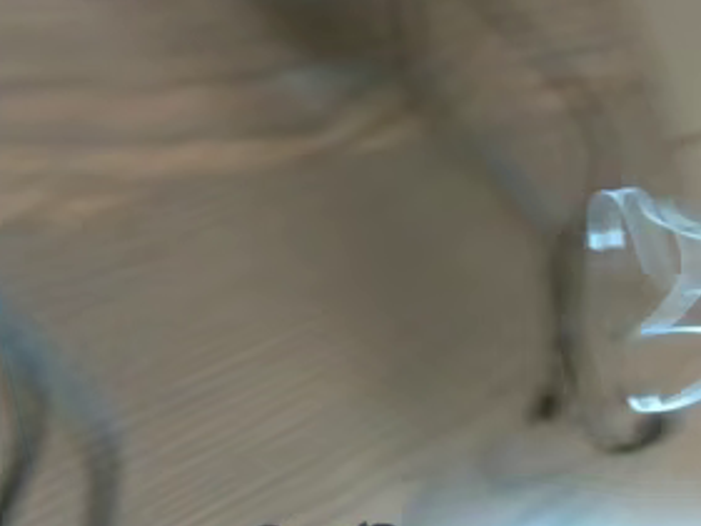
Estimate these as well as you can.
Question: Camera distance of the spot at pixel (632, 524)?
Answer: Maybe 22.6 in.

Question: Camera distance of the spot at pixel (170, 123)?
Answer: Maybe 14.6 in.

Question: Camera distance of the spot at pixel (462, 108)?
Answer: Maybe 22.0 in.

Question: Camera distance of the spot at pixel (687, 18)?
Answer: Maybe 31.3 in.

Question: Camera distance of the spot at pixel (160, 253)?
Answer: Maybe 13.7 in.

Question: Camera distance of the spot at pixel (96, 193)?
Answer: Maybe 13.1 in.

